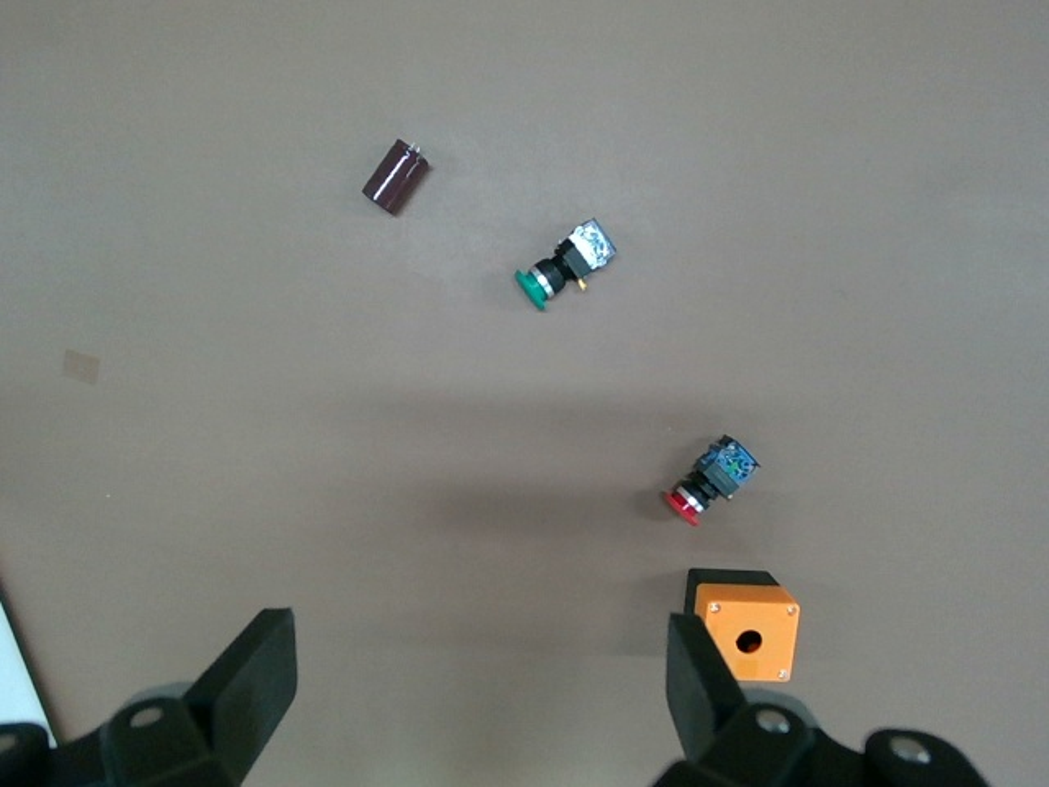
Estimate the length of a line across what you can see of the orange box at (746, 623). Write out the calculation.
Actual size ≈ 7.8 cm
Endpoints: (744, 680), (748, 585)
Size in pixels = sqrt((748 - 744)^2 + (680 - 585)^2) = 95 px
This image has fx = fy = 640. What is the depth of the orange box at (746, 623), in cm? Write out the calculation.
Depth = focal length * actual size / size in pixels = 640 * 7.8 / 95 = 52.5 cm
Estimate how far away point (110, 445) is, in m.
0.55
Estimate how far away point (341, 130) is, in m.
0.51
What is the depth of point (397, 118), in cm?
50.7
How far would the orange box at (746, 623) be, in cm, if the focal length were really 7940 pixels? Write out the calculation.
Depth = focal length * actual size / size in pixels = 7940 * 7.8 / 95 = 651.9 cm
